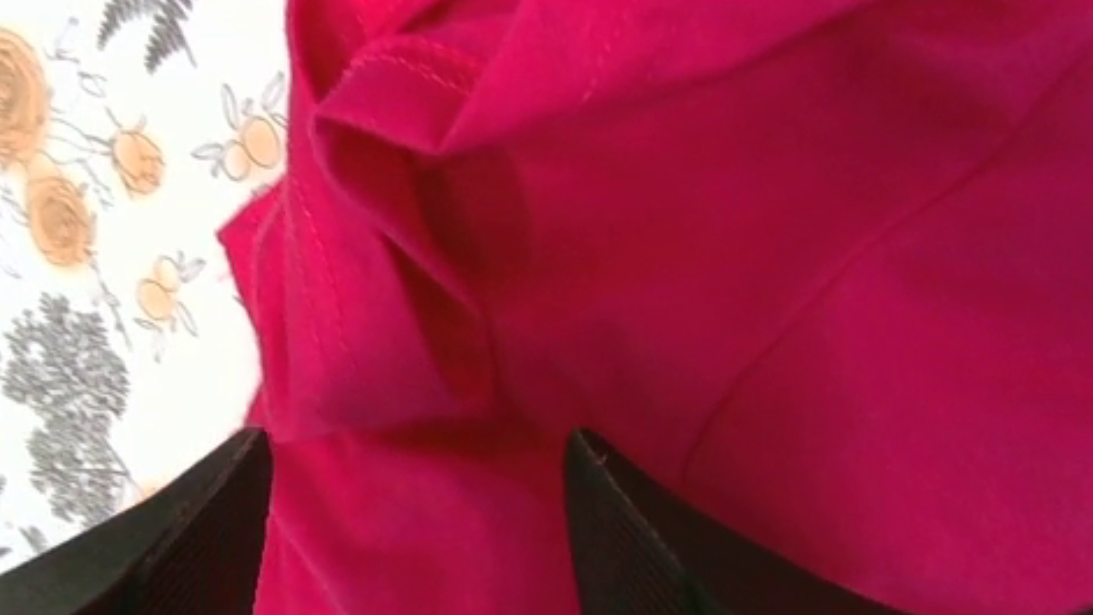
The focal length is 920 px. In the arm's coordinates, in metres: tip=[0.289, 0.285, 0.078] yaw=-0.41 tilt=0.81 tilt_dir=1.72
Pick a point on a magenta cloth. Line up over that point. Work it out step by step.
Magenta cloth: pixel (729, 93)
Going straight down, the gripper lands at: (465, 418)
Gap right in the image ≈ 0.041 m
Gap up in the image ≈ 0.056 m
Image right, in the arm's axes = (cos(yaw), sin(yaw)) = (cos(-0.41), sin(-0.41)) = (0.917, -0.399)
Image up, in the arm's axes = (-sin(yaw), cos(yaw)) = (0.399, 0.917)
Move = gap right × image right + gap up × image up = 0.041 × (0.917, -0.399) + 0.056 × (0.399, 0.917) = (0.060, 0.035) m
Goal = tip + move = (0.289, 0.285) + (0.060, 0.035) = (0.349, 0.320) m
Length of the move = √(0.060² + 0.035²) = 0.069 m
Lined up to begin with (within 0.02 m)? 0.069 ≥ 0.02, so no
